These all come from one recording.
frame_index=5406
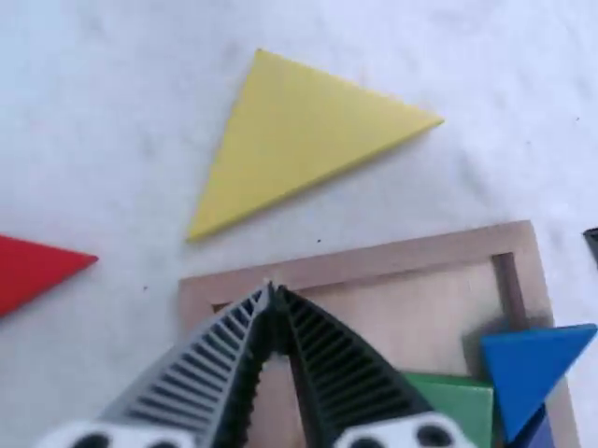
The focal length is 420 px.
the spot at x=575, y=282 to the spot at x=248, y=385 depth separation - 0.057m
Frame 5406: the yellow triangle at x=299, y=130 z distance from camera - 0.139m
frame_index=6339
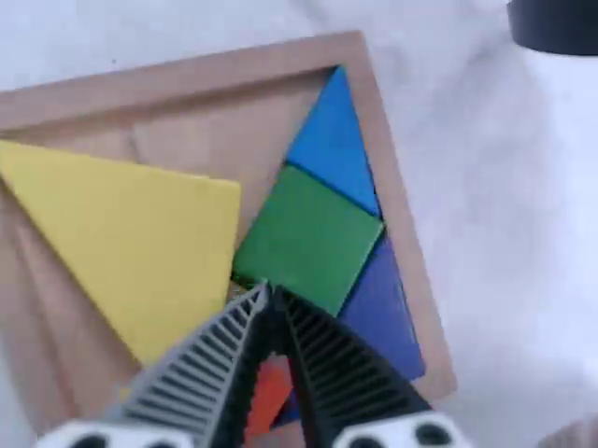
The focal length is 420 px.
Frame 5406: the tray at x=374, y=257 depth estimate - 0.140m
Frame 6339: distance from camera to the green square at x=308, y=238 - 0.126m
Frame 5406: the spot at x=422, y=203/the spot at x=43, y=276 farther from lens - the spot at x=422, y=203
